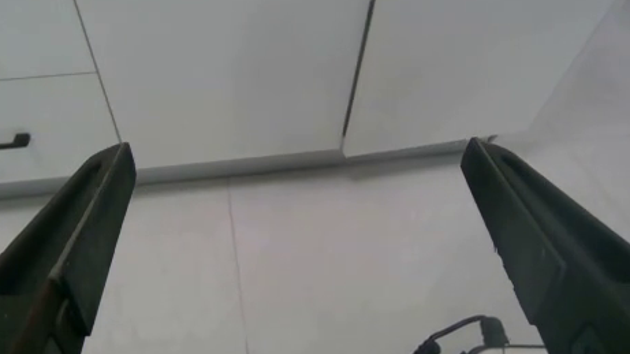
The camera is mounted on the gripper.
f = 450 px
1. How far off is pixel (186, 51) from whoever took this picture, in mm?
approx. 611 millimeters
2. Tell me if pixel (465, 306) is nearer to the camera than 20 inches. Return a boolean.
false
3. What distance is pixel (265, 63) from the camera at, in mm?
approx. 664 millimeters
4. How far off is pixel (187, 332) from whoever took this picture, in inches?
approx. 27.8 inches
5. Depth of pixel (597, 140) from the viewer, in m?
approx. 1.124 meters
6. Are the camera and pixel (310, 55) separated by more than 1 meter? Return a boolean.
false
